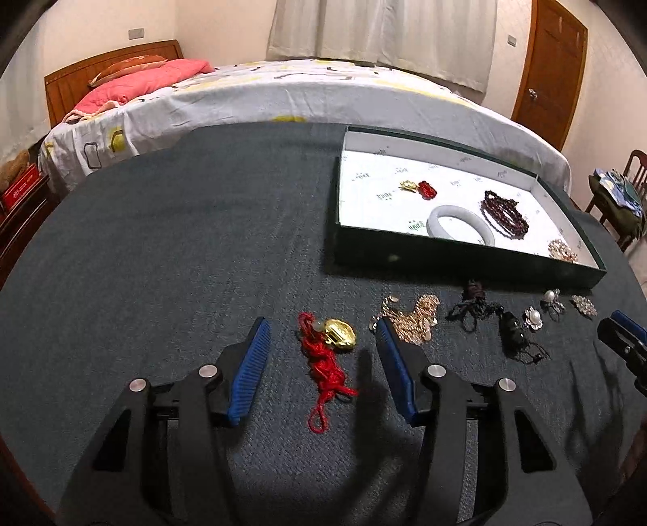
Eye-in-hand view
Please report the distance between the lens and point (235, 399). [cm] About 6.6cm.
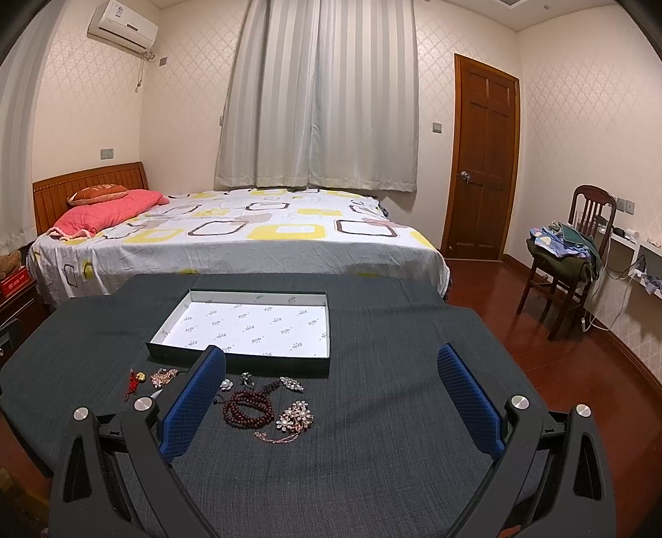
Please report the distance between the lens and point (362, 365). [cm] About 41.4cm.
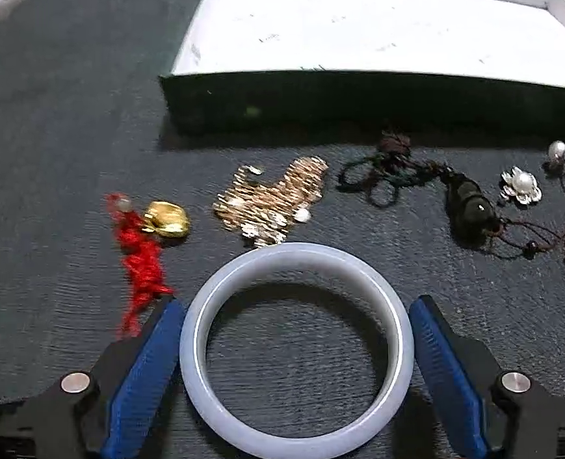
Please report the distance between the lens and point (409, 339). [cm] About 11.3cm.
